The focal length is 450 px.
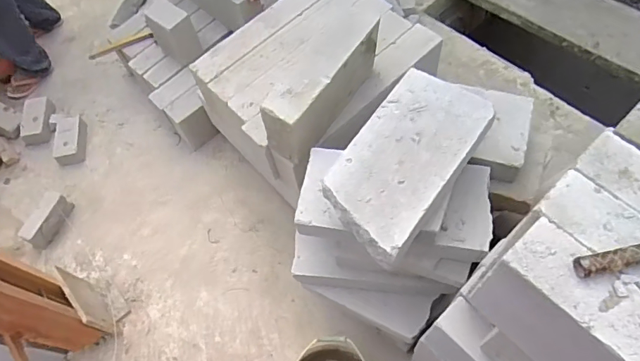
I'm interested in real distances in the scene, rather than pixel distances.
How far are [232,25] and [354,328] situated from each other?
1129mm

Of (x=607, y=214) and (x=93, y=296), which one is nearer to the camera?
(x=607, y=214)

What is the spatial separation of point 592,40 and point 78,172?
6.515ft

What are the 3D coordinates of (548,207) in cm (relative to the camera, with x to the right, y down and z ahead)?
(26.0, 3.1, 52.6)

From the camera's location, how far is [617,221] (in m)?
0.514

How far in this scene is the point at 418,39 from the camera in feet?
4.185

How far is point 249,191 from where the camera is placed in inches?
64.38

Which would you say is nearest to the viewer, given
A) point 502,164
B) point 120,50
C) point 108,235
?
point 502,164

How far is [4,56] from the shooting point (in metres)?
1.766

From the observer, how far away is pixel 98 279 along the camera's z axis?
4.996ft

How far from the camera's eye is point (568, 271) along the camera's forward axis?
49.2 centimetres

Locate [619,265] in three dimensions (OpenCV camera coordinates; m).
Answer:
(0.304, 0.086, 0.471)

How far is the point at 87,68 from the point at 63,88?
0.131 meters

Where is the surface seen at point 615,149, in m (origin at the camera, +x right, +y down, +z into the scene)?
(0.353, -0.037, 0.554)

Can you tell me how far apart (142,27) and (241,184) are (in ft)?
2.448

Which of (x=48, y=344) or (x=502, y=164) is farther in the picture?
(x=48, y=344)

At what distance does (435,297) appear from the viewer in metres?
1.140

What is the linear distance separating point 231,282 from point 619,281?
1.208 m

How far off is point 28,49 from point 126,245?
3.020 ft

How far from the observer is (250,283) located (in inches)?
58.60

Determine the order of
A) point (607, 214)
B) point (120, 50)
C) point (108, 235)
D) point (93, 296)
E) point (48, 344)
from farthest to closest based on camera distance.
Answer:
point (120, 50) → point (108, 235) → point (93, 296) → point (48, 344) → point (607, 214)

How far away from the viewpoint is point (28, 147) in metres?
1.763

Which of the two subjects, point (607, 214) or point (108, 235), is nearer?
point (607, 214)
